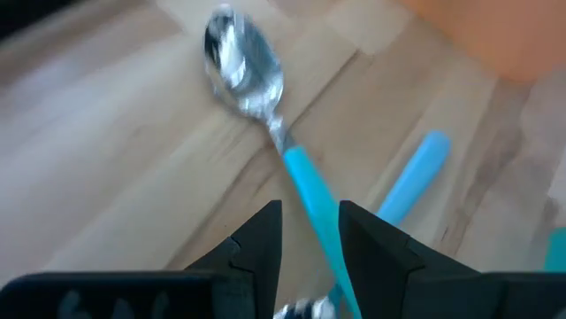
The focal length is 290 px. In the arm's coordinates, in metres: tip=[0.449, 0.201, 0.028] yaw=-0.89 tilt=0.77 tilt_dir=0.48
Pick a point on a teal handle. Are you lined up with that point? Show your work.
Teal handle: at (311, 189)
Where the gripper would land if lowered vertically: (295, 226)
Offset right in the picture ≈ 0.007 m
Offset up in the picture ≈ 0.017 m
Picture right, in the arm's axes = (cos(yaw), sin(yaw)) = (cos(-0.89), sin(-0.89)) = (0.629, -0.777)
Picture up, in the arm's axes = (-sin(yaw), cos(yaw)) = (0.777, 0.629)
Move = offset right · picture right + offset up · picture up = 0.007 · (0.629, -0.777) + 0.017 · (0.777, 0.629) = (0.018, 0.005) m
Goal = tip + move = (0.449, 0.201) + (0.018, 0.005) = (0.467, 0.206) m
Length of the move = √(0.018² + 0.005²) = 0.019 m
Lined up (within 0.02 m)? 0.019 < 0.02, so yes
